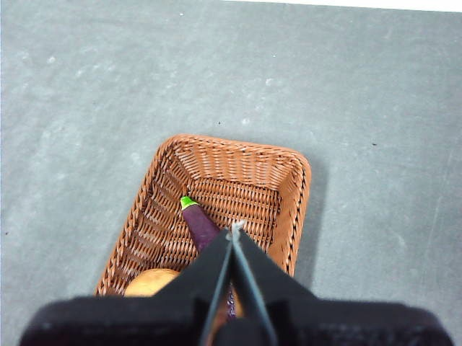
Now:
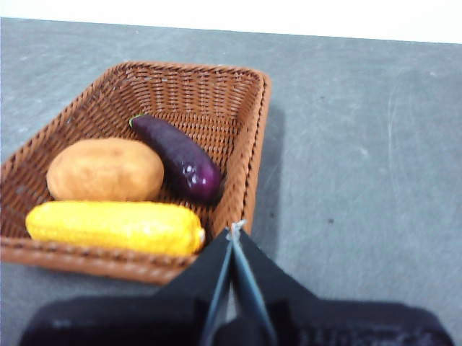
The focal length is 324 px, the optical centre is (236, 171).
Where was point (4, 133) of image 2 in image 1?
[82, 198]
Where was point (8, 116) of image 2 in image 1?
[81, 173]
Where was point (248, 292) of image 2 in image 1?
on the gripper
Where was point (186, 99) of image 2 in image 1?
[230, 170]
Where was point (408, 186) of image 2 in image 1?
[433, 295]
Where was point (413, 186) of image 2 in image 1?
[439, 296]
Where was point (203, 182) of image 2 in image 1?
hidden
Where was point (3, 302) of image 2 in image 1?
out of view
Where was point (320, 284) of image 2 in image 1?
out of view
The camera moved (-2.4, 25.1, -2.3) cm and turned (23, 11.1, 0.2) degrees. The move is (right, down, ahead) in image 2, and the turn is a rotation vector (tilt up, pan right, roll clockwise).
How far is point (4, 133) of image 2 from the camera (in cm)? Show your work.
Match in image 1: (82, 198)
Lens distortion: small
Corrected for the turn = (82, 198) rotated by (-23, -11.1, -0.2) degrees = (-34, 357)
Shift in y = 357 - 133 = 224 px
Pixels from centre = 357 - 171 = 186 px
Depth = (focal length × move down - pixels from centre × move ahead) / shift = (324 × 25.1 - 186 × (-2.3)) / 224 = (8132.4 - (-427.8)) / 224 = 8560.2 / 224 = 38.2 cm
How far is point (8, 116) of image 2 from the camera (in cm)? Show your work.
Match in image 1: (81, 173)
Lens distortion: small
Corrected for the turn = (81, 173) rotated by (-23, -11.1, -0.2) degrees = (-26, 322)
Shift in y = 322 - 116 = 206 px
Pixels from centre = 322 - 171 = 151 px
Depth = (focal length × move down - pixels from centre × move ahead) / shift = (324 × 25.1 - 151 × (-2.3)) / 206 = (8132.4 - (-347.3)) / 206 = 8479.7 / 206 = 41.2 cm
